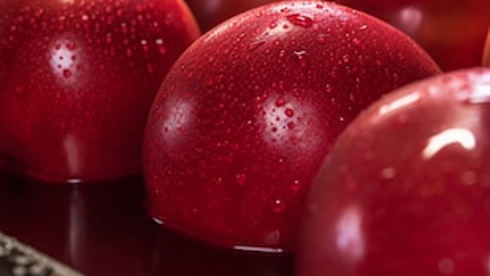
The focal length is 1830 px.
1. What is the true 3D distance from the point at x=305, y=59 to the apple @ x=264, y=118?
approximately 2.1cm
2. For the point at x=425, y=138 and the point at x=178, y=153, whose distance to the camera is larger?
the point at x=178, y=153
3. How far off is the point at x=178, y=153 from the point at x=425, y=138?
approximately 9.8cm
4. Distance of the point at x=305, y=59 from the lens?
approximately 48.0cm
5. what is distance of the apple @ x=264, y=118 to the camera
approximately 47.1cm
